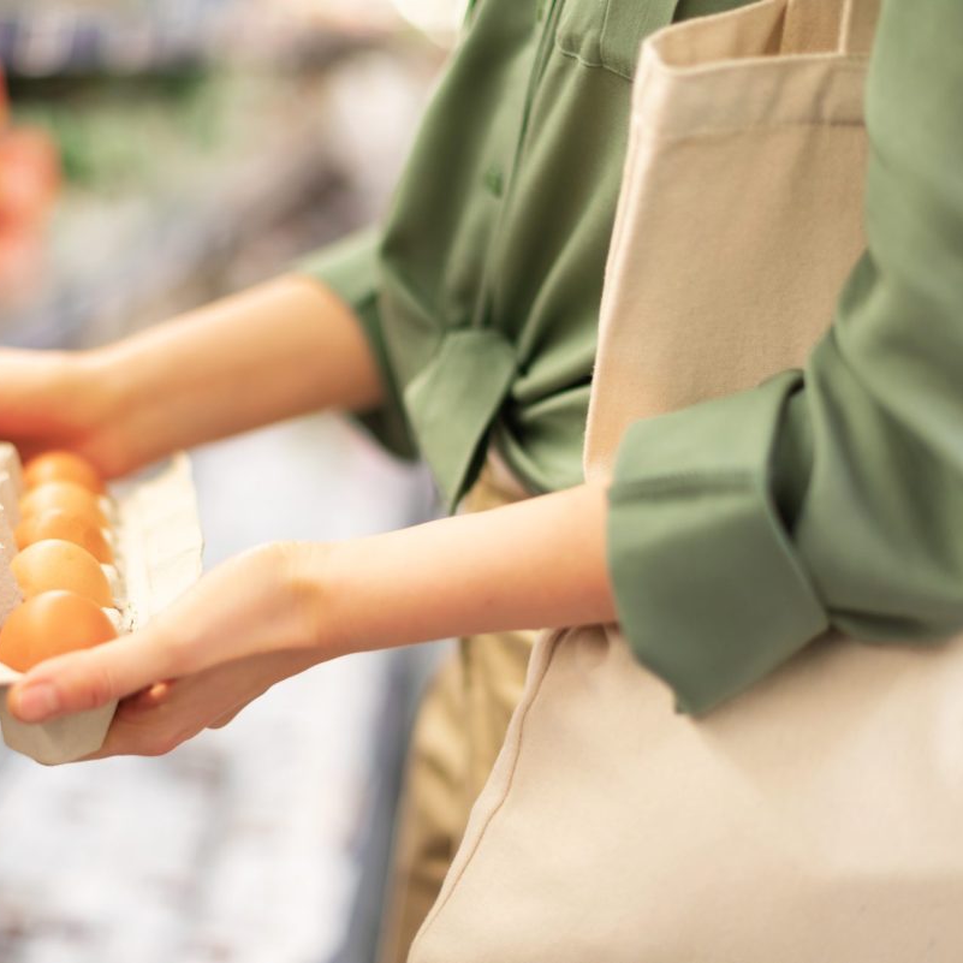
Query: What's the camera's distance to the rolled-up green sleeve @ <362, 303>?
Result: It's roughly 0.811 meters from the lens.
